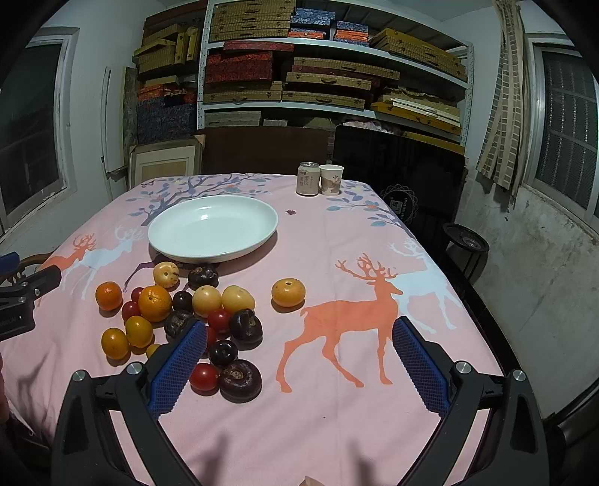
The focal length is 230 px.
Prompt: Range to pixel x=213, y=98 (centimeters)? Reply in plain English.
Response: In this image, the depth of pixel x=213, y=98 is roughly 119.0 cm.

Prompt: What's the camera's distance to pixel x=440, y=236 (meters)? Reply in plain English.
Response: The camera sees pixel x=440, y=236 at a depth of 1.585 m.

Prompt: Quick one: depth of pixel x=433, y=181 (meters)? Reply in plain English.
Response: The camera sees pixel x=433, y=181 at a depth of 1.374 m.

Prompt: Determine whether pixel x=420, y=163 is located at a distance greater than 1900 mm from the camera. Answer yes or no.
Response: No

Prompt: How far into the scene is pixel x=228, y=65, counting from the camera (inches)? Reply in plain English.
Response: Pixel x=228, y=65 lies at roughly 39.5 in from the camera.

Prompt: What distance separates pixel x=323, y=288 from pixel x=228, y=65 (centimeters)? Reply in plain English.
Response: Measured in 3D, the distance from pixel x=323, y=288 to pixel x=228, y=65 is 146.5 cm.

